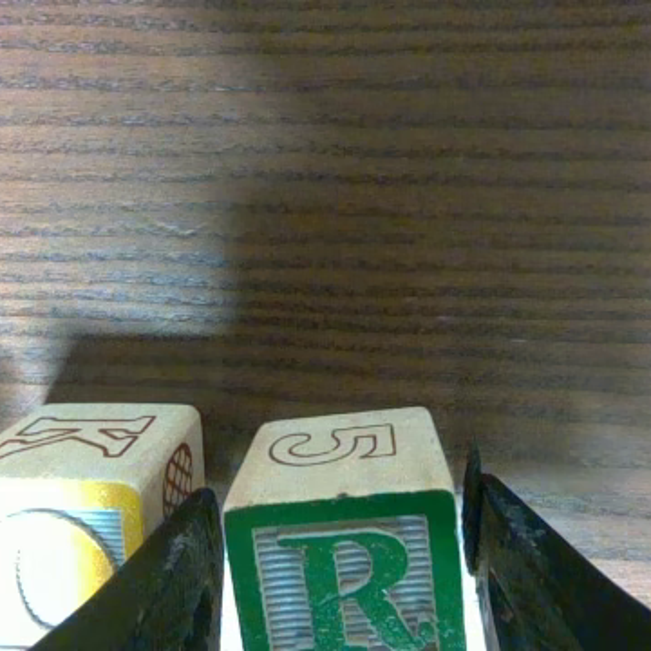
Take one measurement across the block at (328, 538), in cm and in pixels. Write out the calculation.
Real size ≈ 3.0 cm
Edge pixels: (228, 547), (454, 527)
Size in pixels = √((454 - 228)² + (547 - 527)²) = 227 px
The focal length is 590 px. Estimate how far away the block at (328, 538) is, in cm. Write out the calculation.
Depth = focal length × real size / size in pixels = 590 × 3.0 / 227 = 7.8 cm
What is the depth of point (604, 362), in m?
0.099
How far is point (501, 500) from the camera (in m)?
0.085
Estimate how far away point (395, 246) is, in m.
0.097
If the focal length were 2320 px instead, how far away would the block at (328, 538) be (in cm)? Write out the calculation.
Depth = focal length × real size / size in pixels = 2320 × 3.0 / 227 = 30.7 cm
